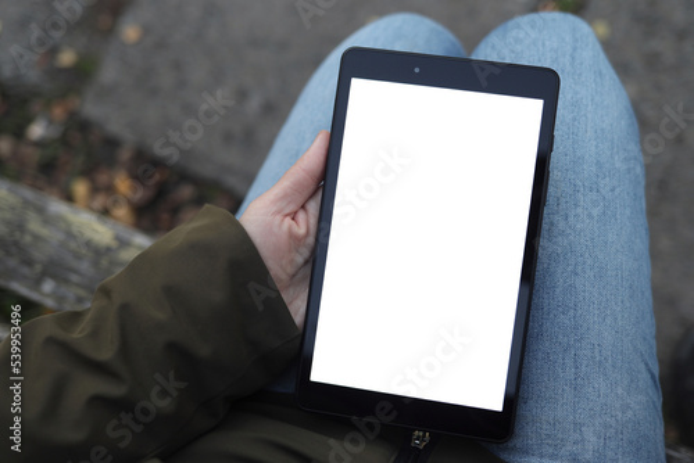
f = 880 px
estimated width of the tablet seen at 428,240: 120 mm
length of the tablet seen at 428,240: 203 mm
